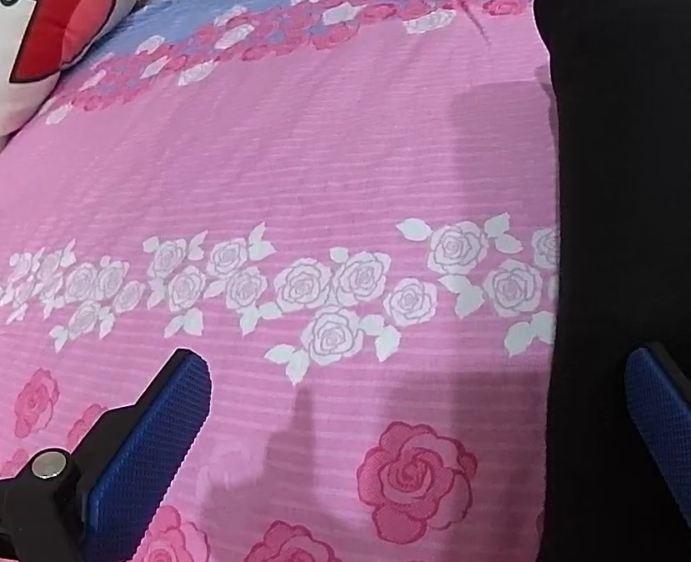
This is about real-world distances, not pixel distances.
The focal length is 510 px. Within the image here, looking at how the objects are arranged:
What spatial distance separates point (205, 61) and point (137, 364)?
0.282 metres

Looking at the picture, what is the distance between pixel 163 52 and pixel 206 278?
32.9 cm

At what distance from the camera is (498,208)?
195 millimetres

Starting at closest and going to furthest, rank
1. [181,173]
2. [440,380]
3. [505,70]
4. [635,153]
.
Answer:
[635,153] < [440,380] < [505,70] < [181,173]

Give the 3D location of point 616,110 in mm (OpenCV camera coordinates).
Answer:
(87, -54, 144)

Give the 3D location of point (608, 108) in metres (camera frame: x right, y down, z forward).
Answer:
(0.086, -0.055, 0.147)

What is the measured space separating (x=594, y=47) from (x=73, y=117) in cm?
46.1

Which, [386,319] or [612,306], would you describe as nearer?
[612,306]

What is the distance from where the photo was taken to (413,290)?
0.188 metres

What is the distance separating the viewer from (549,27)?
18.2cm

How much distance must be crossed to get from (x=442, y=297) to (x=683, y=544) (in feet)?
0.383

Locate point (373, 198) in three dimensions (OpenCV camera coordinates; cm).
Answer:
(1.2, -3.6, 22.3)

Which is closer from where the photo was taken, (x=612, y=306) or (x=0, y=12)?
(x=612, y=306)

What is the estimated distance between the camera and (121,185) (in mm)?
313

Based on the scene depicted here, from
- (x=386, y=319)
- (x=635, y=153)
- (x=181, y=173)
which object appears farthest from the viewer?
(x=181, y=173)

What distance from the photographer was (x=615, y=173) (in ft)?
0.453

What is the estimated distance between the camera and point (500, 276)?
17.7cm

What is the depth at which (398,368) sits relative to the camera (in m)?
0.171

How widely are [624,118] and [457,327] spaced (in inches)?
3.52

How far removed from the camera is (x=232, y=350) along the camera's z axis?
7.89 inches

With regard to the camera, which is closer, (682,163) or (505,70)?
(682,163)

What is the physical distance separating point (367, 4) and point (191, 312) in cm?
27.5

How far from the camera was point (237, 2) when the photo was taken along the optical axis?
1.503 feet
